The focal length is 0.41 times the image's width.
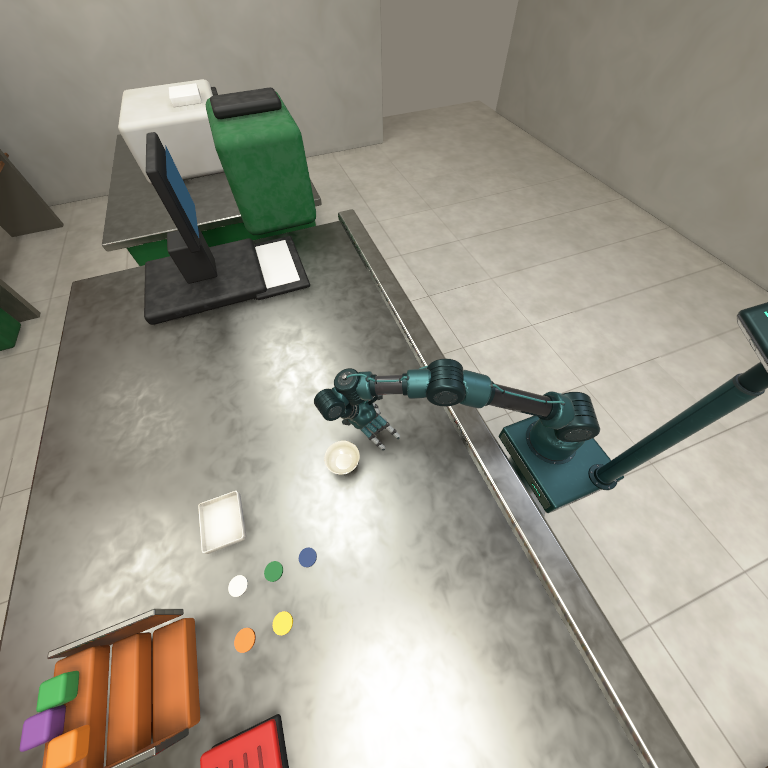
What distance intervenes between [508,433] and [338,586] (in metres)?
0.76

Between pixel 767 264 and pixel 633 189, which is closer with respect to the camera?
pixel 767 264

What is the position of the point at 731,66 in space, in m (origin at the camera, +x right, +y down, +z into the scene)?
(2.637, -2.410, 2.572)

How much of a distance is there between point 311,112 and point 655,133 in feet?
11.68

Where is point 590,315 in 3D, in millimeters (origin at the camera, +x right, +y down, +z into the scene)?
(1629, -540, 2673)

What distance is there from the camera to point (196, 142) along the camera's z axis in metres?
2.21

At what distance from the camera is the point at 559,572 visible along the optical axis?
3.007 ft

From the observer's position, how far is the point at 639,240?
10.495 ft

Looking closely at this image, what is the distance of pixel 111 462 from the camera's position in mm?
1169

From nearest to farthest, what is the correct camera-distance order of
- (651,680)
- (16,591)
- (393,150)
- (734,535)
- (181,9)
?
(16,591)
(651,680)
(734,535)
(181,9)
(393,150)

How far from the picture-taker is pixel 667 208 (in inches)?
128.75

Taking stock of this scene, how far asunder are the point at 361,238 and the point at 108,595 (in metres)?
1.72

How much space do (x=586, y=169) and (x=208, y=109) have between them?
4.07 meters

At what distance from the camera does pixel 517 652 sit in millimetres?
863

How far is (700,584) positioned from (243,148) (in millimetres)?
2999

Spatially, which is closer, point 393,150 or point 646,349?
point 646,349

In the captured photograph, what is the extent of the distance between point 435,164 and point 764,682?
4866mm

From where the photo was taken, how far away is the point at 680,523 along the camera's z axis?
181.5cm

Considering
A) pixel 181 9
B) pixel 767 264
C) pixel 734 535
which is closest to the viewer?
pixel 734 535

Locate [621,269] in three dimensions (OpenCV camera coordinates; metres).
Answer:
(2.083, -1.004, 2.973)

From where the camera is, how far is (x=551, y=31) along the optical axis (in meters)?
3.81

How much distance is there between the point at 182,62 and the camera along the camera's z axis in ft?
10.71

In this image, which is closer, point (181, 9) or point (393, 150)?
point (181, 9)
